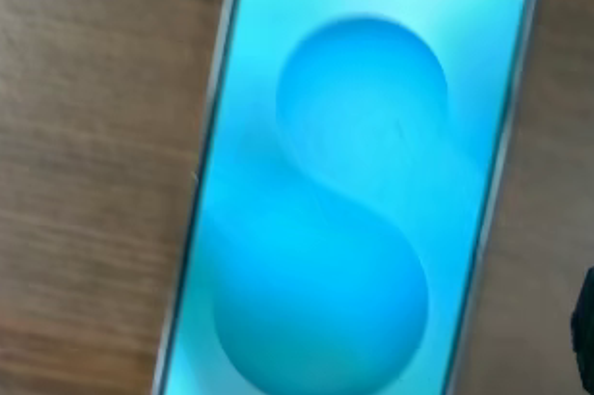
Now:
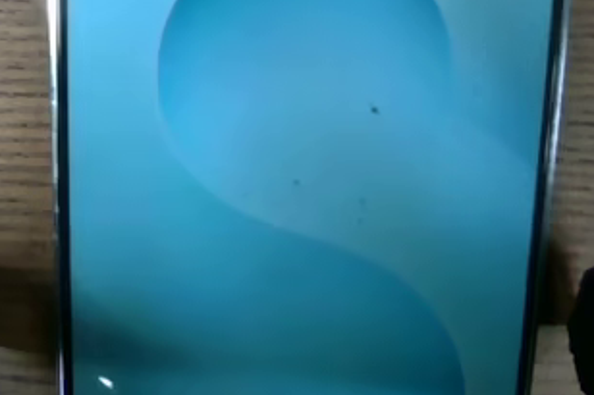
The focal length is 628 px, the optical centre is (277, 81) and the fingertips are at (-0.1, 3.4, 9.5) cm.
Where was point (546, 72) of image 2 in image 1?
[499, 122]
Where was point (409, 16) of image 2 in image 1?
[424, 77]
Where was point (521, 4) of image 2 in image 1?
[488, 81]
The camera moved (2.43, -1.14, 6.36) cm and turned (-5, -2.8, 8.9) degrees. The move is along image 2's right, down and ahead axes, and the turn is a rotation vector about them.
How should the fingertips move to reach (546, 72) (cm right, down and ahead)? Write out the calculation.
In image 1: (499, 122)
Lens distortion: small
With the camera's turn undone = (499, 122) rotated by (5, 2.8, -8.9) degrees = (534, 30)
Disparity in y = 30 - 72 = -42 px
Pixels from centre = 30 - 81 = -51 px
Depth = (focal length · move down - pixels from centre · move ahead) / disparity = (628 · (-1.14) - (-51) · 6.36) / (-42) = (-715.92 - (-324.36)) / (-42) = -391.56 / (-42) = 9.3 cm
Right of the camera = (x - centre x) · depth / focal length = (546 - 277) · 9.3 / 628 = 4.0 cm
Down from the camera = (y - centre y) · depth / focal length = (72 - 81) · 9.3 / 628 = -0.1 cm
Offset = (right, down, depth) - fingertips = (4.0, -0.1, 9.3) - (-0.1, 3.4, 9.5) = (4.1, -3.5, -0.2) cm
Would closing now pinch that exact spot? no
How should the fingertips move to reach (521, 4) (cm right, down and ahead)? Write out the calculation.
In image 1: (488, 81)
Lens distortion: small, but the point shifts too little to triangulate reliably
Depth by eye ≈ 8.9 cm
Right of the camera = (x - centre x) · depth / focal length = (521 - 277) · 8.9 / 628 = 3.5 cm
Down from the camera = (y - centre y) · depth / focal length = (4 - 81) · 8.9 / 628 = -1.1 cm
Offset = (right, down, depth) - fingertips = (3.5, -1.1, 8.9) - (-0.1, 3.4, 9.5) = (3.6, -4.5, -0.6) cm
Would closing now pinch that exact spot? no
